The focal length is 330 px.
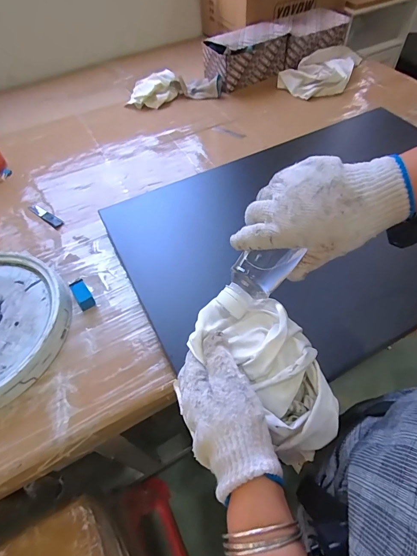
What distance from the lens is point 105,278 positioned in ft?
2.041

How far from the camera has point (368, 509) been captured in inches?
8.13

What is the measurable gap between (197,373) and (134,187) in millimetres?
601

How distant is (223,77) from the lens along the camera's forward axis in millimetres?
1039

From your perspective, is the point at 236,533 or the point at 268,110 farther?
the point at 268,110

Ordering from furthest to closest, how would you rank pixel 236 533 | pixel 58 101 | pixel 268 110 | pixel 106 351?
pixel 58 101 > pixel 268 110 > pixel 106 351 > pixel 236 533

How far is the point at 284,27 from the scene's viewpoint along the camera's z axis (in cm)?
108.4

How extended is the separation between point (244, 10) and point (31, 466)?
1.431 meters

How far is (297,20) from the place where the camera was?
115.8 cm

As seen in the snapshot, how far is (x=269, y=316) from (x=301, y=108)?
0.912m

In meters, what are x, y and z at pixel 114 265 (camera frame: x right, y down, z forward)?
(-0.184, -0.025, 0.644)

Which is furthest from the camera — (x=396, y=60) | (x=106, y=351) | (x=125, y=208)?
(x=396, y=60)

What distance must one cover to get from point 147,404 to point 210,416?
0.257m

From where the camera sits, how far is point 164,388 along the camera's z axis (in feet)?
1.623

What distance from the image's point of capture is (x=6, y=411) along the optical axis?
1.584 feet

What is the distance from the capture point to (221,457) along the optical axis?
9.69 inches

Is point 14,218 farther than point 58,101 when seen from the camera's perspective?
No

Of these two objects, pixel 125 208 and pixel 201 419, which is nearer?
pixel 201 419

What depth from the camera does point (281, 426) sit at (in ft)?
0.905

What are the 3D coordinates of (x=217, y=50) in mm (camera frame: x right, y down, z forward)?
(29, -705, 1001)

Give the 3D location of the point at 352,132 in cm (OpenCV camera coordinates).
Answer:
(37.2, -37.6, 83.3)

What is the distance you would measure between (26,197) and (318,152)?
0.731 m

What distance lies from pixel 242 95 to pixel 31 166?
701 mm
